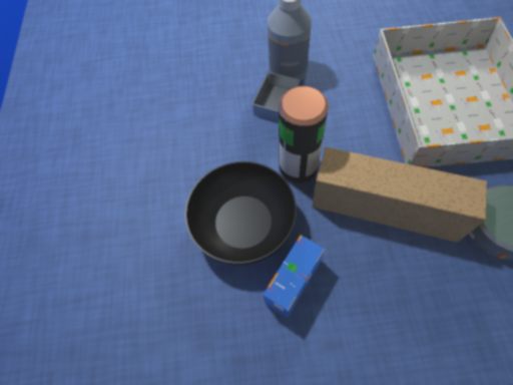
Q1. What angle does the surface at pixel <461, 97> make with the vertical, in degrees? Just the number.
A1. 90

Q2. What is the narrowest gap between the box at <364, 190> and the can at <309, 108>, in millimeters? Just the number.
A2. 5

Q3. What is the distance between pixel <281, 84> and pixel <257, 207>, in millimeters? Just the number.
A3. 212

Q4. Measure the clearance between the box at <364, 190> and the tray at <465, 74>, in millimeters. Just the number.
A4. 42

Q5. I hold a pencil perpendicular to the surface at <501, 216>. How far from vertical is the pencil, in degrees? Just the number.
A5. 0

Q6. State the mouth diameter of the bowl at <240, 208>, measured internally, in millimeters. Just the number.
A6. 129

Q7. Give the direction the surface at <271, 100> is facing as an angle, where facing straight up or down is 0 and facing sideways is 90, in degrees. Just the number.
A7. 0

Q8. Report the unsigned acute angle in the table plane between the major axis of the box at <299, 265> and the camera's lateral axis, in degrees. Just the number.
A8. 57

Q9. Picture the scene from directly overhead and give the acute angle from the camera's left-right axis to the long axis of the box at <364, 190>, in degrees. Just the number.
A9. 17

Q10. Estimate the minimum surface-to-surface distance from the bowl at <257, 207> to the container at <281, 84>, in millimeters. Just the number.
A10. 102

